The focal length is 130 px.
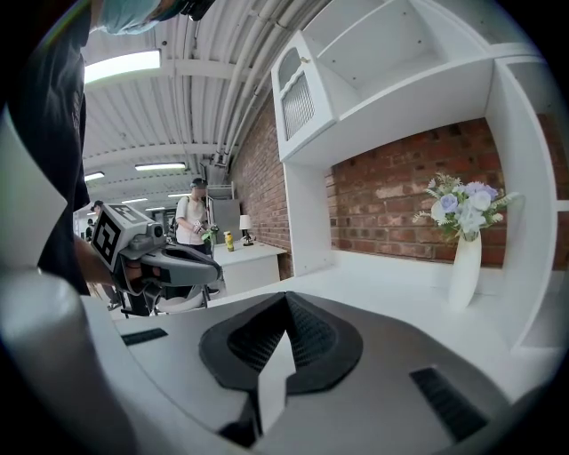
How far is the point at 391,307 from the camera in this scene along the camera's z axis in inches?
10.87

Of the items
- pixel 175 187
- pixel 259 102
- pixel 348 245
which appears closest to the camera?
pixel 348 245

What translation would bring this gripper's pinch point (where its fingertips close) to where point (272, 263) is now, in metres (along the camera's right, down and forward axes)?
(-0.111, 0.270, 1.032)

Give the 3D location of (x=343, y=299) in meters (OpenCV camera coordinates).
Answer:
(0.176, 0.225, 0.363)

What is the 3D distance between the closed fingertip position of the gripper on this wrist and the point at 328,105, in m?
0.447

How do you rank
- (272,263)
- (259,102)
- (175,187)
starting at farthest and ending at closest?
(175,187), (259,102), (272,263)

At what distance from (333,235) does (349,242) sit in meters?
0.111

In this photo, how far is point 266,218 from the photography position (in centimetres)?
157.9

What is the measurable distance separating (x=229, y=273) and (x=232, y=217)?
5.312ft

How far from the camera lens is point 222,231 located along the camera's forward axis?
2.273 meters

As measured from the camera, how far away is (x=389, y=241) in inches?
19.10

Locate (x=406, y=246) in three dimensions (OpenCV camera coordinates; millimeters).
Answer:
(477, 80, 425)

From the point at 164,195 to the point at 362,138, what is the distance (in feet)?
17.594

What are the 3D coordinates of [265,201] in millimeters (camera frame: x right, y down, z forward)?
(-242, -294, 1551)

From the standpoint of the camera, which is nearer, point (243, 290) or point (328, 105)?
point (328, 105)

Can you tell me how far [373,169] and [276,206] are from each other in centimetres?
95.2

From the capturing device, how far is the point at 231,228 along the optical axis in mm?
2354

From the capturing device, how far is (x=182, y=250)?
0.613ft

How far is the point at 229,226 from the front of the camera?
7.692 ft

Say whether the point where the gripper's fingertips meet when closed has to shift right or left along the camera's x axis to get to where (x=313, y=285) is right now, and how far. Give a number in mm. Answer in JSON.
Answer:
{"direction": "right", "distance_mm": 111}

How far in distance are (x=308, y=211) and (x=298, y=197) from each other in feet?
0.263

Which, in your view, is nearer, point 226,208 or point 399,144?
point 399,144

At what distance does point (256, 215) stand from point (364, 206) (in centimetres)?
152.0

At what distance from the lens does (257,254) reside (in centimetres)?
116.7

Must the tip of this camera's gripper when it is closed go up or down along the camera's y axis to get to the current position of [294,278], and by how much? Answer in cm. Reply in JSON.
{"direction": "down", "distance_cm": 17.5}

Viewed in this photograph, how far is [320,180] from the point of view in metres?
0.647
